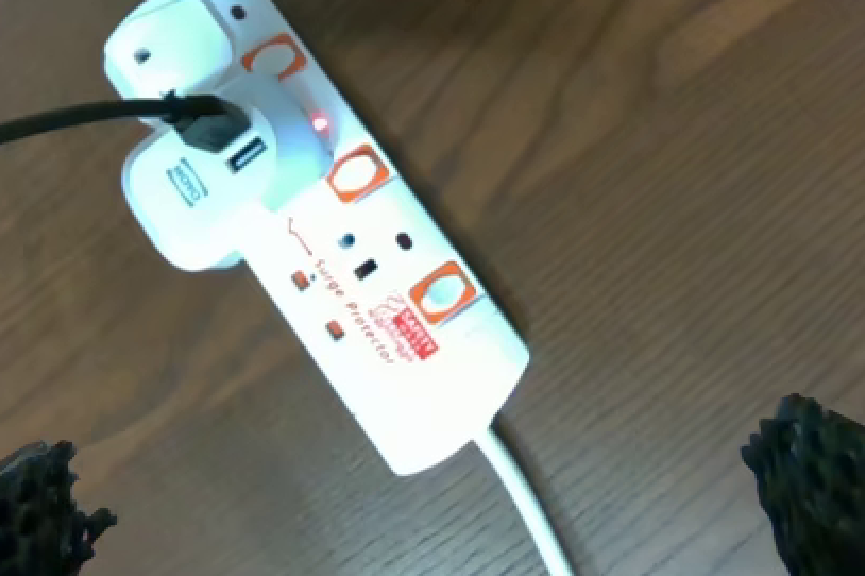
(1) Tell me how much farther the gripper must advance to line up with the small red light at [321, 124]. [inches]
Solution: 7 in
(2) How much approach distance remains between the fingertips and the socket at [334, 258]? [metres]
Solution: 0.16 m
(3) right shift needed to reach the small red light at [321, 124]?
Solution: No
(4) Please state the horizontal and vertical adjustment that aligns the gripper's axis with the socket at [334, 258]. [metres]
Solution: 0.02 m left, then 0.04 m down
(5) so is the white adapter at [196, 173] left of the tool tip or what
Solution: Yes
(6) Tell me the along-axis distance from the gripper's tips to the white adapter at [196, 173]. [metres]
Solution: 0.14 m
